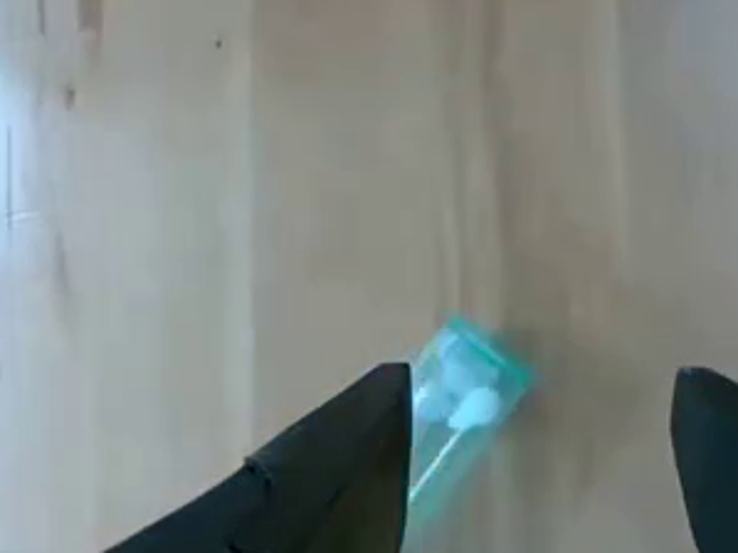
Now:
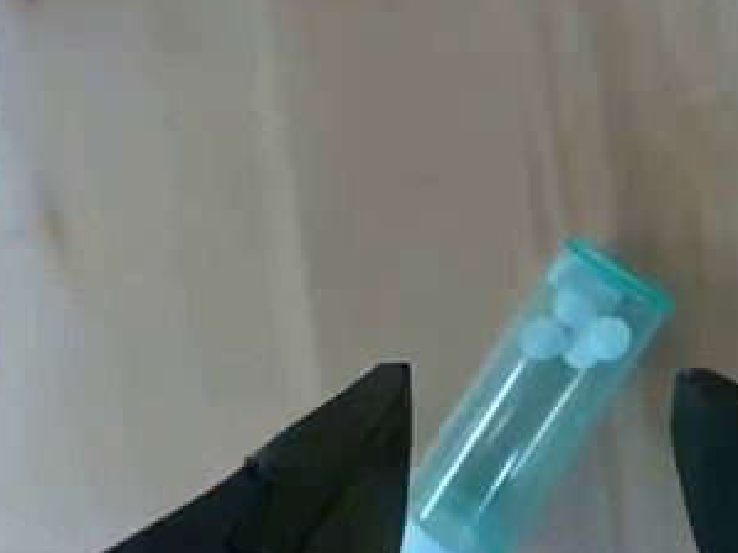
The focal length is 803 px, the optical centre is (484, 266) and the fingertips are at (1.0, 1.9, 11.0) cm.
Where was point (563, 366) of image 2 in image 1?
[445, 426]
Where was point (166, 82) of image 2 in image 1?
[165, 169]
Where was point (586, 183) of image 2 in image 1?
[478, 278]
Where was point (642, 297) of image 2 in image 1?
[511, 373]
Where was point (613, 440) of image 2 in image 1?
[484, 491]
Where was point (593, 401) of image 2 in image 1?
[463, 459]
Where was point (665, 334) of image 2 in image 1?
[528, 403]
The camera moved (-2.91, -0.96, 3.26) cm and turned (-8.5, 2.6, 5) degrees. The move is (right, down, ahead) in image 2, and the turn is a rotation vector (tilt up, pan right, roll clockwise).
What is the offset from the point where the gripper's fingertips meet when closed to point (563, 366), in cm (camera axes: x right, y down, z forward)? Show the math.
Match in image 1: (445, 426)
Lens distortion: small
With the camera's turn undone = (445, 426) rotated by (8.5, -2.6, -5) degrees = (418, 310)
Disparity in x = 418 - 563 = -145 px
Pixels from centre = 418 - 484 = -66 px
Depth = (focal length · move right - pixels from centre · move ahead) / disparity = (803 · (-2.91) - (-66) · 3.26) / (-145) = (-2336.73 - (-215.16)) / (-145) = -2121.57 / (-145) = 14.6 cm
Right of the camera = (x - centre x) · depth / focal length = (563 - 484) · 14.6 / 803 = 1.4 cm
Down from the camera = (y - centre y) · depth / focal length = (366 - 266) · 14.6 / 803 = 1.8 cm
Offset = (right, down, depth) - fingertips = (1.4, 1.8, 14.6) - (1.0, 1.9, 11.0) = (0.4, -0.1, 3.6) cm
Would the fingertips close on that exact spot? no
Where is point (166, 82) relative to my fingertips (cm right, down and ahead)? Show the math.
Match in image 1: (165, 169)
Lens distortion: small
With the camera's turn undone = (165, 169) rotated by (8.5, -2.6, -5) degrees = (100, 74)
Disparity in x = 100 - 166 = -66 px
Pixels from centre = 100 - 484 = -384 px
Depth = (focal length · move right - pixels from centre · move ahead) / disparity = (803 · (-2.91) - (-384) · 3.26) / (-66) = (-2336.73 - (-1251.84)) / (-66) = -1084.89 / (-66) = 16.4 cm
Right of the camera = (x - centre x) · depth / focal length = (166 - 484) · 16.4 / 803 = -6.5 cm
Down from the camera = (y - centre y) · depth / focal length = (82 - 266) · 16.4 / 803 = -3.8 cm
Offset = (right, down, depth) - fingertips = (-6.5, -3.8, 16.4) - (1.0, 1.9, 11.0) = (-7.5, -5.7, 5.4) cm
Would the fingertips close on that exact spot? no
